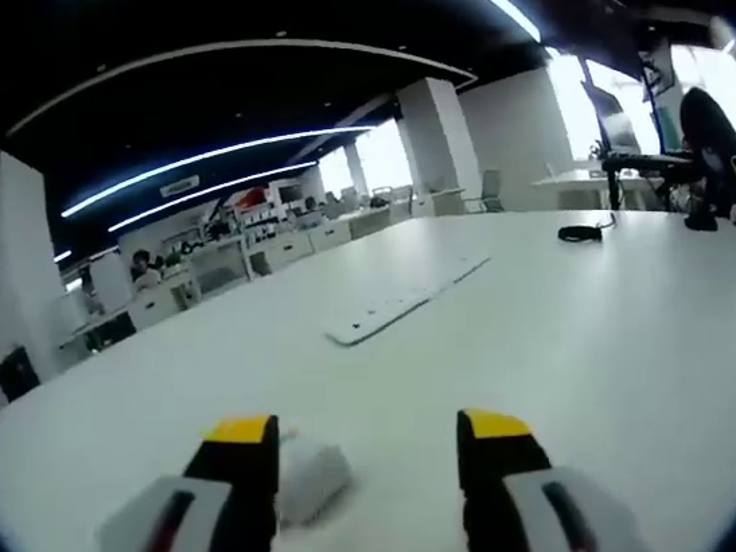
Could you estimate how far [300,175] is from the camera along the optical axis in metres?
6.44

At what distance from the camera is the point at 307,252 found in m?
2.27

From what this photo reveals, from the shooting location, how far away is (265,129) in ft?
14.32

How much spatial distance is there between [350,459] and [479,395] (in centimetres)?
9.7

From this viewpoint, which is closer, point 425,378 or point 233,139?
point 425,378

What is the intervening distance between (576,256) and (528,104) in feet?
16.72

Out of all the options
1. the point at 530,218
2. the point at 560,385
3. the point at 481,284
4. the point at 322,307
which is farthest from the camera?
the point at 530,218

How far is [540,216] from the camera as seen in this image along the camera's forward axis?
67.1 cm

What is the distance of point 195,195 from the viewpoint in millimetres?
5308

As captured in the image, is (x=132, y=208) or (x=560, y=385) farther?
(x=132, y=208)

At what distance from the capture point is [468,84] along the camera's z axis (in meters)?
4.32

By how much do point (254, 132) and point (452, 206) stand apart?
3.60 metres

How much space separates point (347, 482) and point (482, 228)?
0.68 m

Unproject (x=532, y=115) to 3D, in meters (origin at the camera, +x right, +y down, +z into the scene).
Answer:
(2.838, -2.787, 3.710)

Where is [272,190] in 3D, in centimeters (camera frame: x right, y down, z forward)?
(-218.2, -197.4, 606.1)

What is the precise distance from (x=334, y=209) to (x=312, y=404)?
3840mm

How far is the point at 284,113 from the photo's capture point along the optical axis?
401.3 centimetres

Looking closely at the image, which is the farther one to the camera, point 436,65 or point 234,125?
point 234,125

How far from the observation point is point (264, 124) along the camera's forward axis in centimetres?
414.2

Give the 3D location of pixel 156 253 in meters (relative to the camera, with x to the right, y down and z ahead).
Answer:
(-4.695, -0.532, 5.031)

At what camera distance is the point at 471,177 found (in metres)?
4.06

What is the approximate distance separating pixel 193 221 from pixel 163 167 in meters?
2.02

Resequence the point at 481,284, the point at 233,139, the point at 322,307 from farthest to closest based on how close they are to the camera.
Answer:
the point at 233,139, the point at 322,307, the point at 481,284
